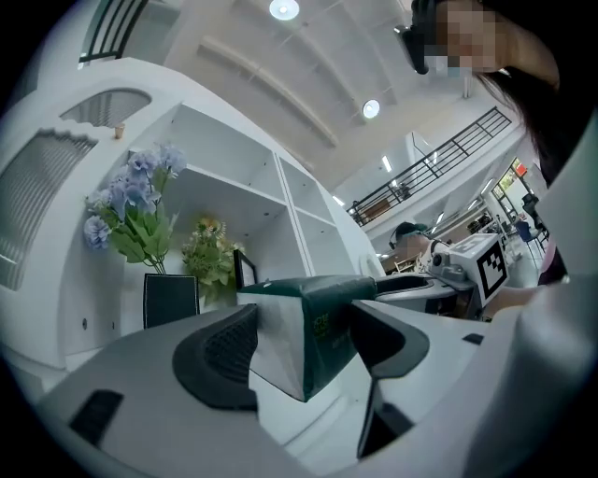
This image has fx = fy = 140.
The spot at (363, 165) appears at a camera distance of 16.1 feet.
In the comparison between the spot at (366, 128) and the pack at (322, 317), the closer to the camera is the pack at (322, 317).
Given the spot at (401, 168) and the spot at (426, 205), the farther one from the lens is the spot at (401, 168).
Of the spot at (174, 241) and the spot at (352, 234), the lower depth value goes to the spot at (174, 241).
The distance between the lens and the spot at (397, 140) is 13.5 feet.
